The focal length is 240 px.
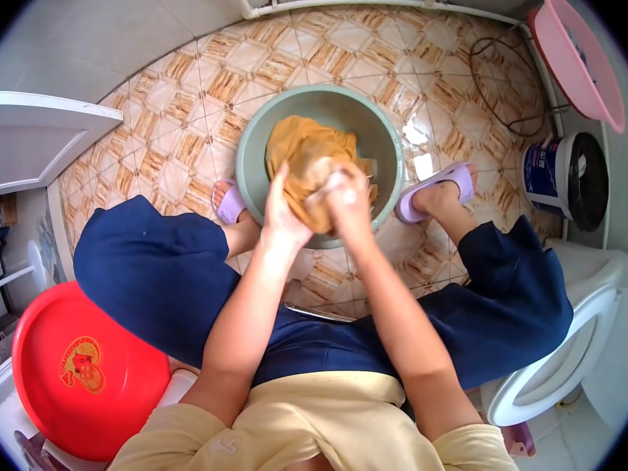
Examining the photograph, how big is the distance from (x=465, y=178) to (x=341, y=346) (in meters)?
0.502

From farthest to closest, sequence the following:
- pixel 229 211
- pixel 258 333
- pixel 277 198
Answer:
pixel 229 211, pixel 277 198, pixel 258 333

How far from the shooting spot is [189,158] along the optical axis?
1.979ft

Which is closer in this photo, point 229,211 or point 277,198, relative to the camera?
point 277,198

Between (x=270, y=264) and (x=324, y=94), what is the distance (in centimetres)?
36.9

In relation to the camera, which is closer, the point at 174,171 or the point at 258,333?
the point at 258,333

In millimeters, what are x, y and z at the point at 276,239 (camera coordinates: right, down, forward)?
(-54, 6, 348)

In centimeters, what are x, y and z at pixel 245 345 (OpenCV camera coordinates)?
(-9.2, 14.7, 28.9)

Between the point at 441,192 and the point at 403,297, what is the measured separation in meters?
0.329

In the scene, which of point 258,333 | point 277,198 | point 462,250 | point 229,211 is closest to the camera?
point 258,333

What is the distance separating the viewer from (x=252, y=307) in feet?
1.029

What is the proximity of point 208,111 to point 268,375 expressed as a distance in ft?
2.164

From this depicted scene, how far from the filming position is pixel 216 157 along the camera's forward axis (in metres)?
0.600

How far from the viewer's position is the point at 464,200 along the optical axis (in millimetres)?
518

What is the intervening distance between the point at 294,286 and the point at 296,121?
0.423 m

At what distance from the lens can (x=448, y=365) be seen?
0.263 m

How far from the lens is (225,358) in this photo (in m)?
0.270

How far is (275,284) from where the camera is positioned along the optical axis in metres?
0.337

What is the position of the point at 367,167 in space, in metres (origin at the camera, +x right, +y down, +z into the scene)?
(0.129, -0.165, 0.556)

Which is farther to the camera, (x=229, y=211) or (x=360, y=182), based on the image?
(x=229, y=211)

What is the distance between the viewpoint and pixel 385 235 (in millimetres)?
623

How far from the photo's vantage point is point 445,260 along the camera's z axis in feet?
2.033

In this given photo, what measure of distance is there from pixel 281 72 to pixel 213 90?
19.9cm
